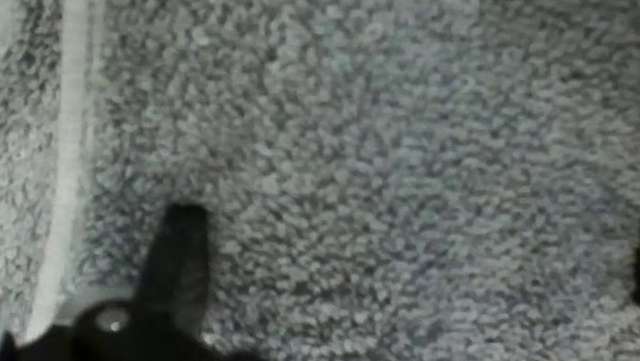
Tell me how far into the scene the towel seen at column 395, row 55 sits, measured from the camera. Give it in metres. The camera sees the towel seen at column 395, row 55 at a depth of 0.146 m.
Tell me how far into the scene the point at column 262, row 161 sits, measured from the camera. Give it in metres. The camera sees the point at column 262, row 161 at a depth of 0.153 m.
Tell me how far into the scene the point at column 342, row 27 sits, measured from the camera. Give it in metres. The camera sees the point at column 342, row 27 at a depth of 0.143 m.
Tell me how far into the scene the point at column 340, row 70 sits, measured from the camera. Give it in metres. The camera sees the point at column 340, row 70 at a depth of 0.146 m.
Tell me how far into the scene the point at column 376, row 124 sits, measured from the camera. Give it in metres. The camera sees the point at column 376, row 124 at a depth of 0.151 m.
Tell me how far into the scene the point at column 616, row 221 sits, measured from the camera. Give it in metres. The camera sees the point at column 616, row 221 at a depth of 0.161 m.
